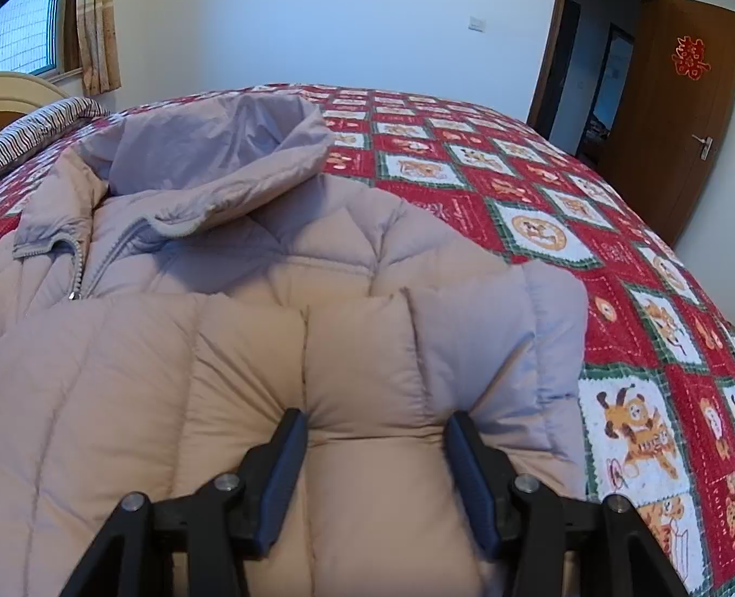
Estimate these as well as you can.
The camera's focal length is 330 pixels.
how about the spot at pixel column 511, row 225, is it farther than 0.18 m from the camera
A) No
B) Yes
B
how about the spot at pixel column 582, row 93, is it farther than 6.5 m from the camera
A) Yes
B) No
B
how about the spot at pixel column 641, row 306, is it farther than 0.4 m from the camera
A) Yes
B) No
B
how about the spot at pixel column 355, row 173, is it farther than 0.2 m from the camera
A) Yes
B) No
A
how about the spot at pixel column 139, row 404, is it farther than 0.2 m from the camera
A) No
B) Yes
A
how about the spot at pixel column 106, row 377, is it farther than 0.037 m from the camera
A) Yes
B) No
A
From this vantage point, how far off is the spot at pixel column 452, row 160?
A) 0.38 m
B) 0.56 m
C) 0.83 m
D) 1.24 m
A
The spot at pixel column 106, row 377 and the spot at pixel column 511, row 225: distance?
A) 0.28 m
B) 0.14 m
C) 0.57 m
A
